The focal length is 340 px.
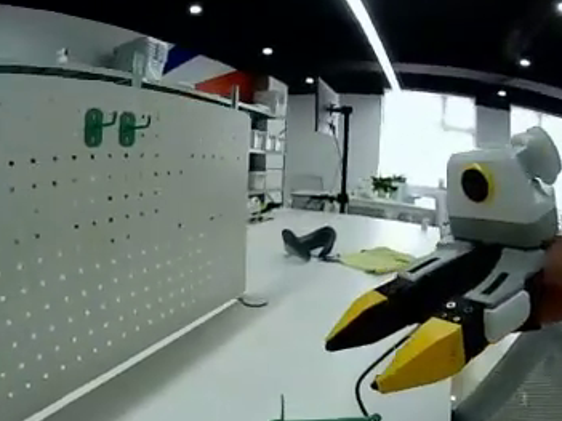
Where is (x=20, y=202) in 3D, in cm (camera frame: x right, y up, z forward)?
(-25.4, 2.3, 26.1)

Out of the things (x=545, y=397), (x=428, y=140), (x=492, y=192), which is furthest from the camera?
(x=428, y=140)

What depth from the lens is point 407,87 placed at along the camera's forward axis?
5413 millimetres

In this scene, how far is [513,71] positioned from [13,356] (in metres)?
5.52

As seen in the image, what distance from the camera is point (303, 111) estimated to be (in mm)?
5627

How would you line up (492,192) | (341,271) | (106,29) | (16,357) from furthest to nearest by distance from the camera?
(106,29) > (341,271) > (16,357) > (492,192)

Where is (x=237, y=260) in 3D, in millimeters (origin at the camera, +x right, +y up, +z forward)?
(-84, -96, 651)

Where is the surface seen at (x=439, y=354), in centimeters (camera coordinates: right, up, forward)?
(7.4, -6.3, 13.4)

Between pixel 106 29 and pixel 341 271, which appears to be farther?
pixel 106 29

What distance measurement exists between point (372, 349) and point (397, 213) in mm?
3107

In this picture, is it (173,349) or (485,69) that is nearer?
(173,349)

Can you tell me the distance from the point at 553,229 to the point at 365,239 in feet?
3.99

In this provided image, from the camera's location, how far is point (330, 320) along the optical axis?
58.4 centimetres

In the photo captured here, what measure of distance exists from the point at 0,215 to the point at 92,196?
117 millimetres

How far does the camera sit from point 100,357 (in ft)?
1.16

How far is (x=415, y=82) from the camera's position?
5.25m

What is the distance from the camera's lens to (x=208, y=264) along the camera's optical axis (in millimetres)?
568

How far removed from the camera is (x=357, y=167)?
5.84m

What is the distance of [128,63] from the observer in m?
2.67

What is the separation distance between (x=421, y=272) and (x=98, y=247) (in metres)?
0.34

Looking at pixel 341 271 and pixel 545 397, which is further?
pixel 341 271

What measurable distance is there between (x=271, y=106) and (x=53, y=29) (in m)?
3.41

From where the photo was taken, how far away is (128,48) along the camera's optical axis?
2.67 meters
